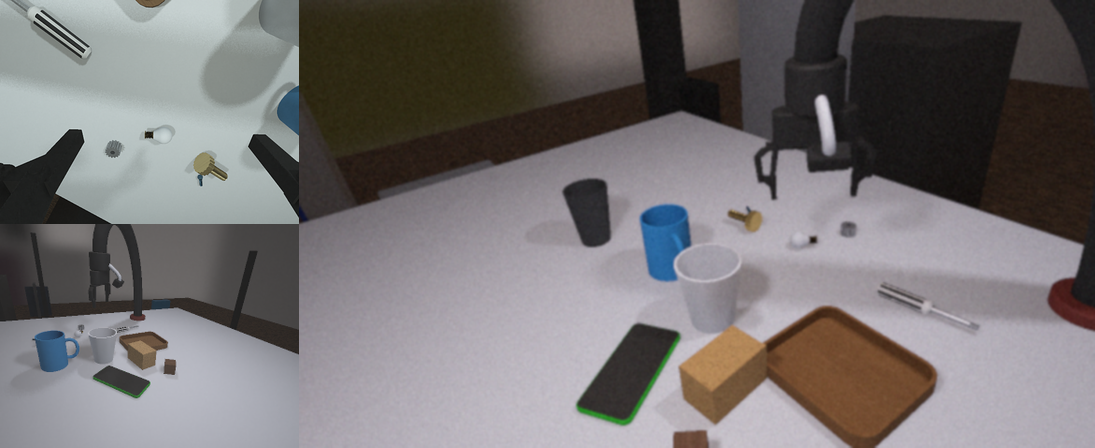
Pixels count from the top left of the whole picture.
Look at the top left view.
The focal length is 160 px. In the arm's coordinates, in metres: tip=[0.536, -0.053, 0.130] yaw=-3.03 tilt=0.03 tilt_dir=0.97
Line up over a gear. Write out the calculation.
Gear: pixel (113, 149)
Where the gripper would land: (160, 67)
Offset right in the image ≈ -0.074 m
Offset up in the image ≈ -0.137 m
Image right, in the arm's axes = (cos(yaw), sin(yaw)) = (cos(-3.03), sin(-3.03)) = (-0.994, -0.111)
Image up, in the arm's axes = (-sin(yaw), cos(yaw)) = (0.111, -0.994)
Move = offset right * image right + offset up * image up = -0.074 * (-0.994, -0.111) + (-0.137) * (0.111, -0.994) = (0.058, 0.144) m
New position = tip + move = (0.536, -0.053) + (0.058, 0.144) = (0.594, 0.091) m
Length of the move = sqrt(0.058^2 + 0.144^2) = 0.155 m
Already lined up (within 0.02 m)? 0.155 >= 0.02, so no
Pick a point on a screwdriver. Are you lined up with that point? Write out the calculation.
Screwdriver: pixel (55, 30)
Where the gripper would land: (160, 67)
Offset right in the image ≈ -0.123 m
Offset up in the image ≈ 0.044 m
Image right, in the arm's axes = (cos(yaw), sin(yaw)) = (cos(-3.03), sin(-3.03)) = (-0.994, -0.111)
Image up, in the arm's axes = (-sin(yaw), cos(yaw)) = (0.111, -0.994)
Move = offset right * image right + offset up * image up = -0.123 * (-0.994, -0.111) + 0.044 * (0.111, -0.994) = (0.127, -0.030) m
New position = tip + move = (0.536, -0.053) + (0.127, -0.030) = (0.663, -0.083) m
Length of the move = sqrt(0.127^2 + (-0.030)^2) = 0.130 m
Lined up (within 0.02 m)? 0.130 >= 0.02, so no
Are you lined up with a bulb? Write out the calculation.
Bulb: pixel (160, 135)
Where the gripper would land: (160, 67)
Offset right in the image ≈ 0.004 m
Offset up in the image ≈ -0.097 m
Image right, in the arm's axes = (cos(yaw), sin(yaw)) = (cos(-3.03), sin(-3.03)) = (-0.994, -0.111)
Image up, in the arm's axes = (-sin(yaw), cos(yaw)) = (0.111, -0.994)
Move = offset right * image right + offset up * image up = 0.004 * (-0.994, -0.111) + (-0.097) * (0.111, -0.994) = (-0.015, 0.096) m
New position = tip + move = (0.536, -0.053) + (-0.015, 0.096) = (0.521, 0.043) m
Length of the move = sqrt((-0.015)^2 + 0.096^2) = 0.097 m
Lined up (within 0.02 m)? 0.097 >= 0.02, so no
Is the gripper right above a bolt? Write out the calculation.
Bolt: pixel (207, 165)
Where the gripper would land: (160, 67)
Offset right in the image ≈ 0.086 m
Offset up in the image ≈ -0.150 m
Image right, in the arm's axes = (cos(yaw), sin(yaw)) = (cos(-3.03), sin(-3.03)) = (-0.994, -0.111)
Image up, in the arm's axes = (-sin(yaw), cos(yaw)) = (0.111, -0.994)
Move = offset right * image right + offset up * image up = 0.086 * (-0.994, -0.111) + (-0.150) * (0.111, -0.994) = (-0.102, 0.140) m
New position = tip + move = (0.536, -0.053) + (-0.102, 0.140) = (0.434, 0.087) m
Length of the move = sqrt((-0.102)^2 + 0.140^2) = 0.173 m
Lined up (within 0.02 m)? 0.173 >= 0.02, so no
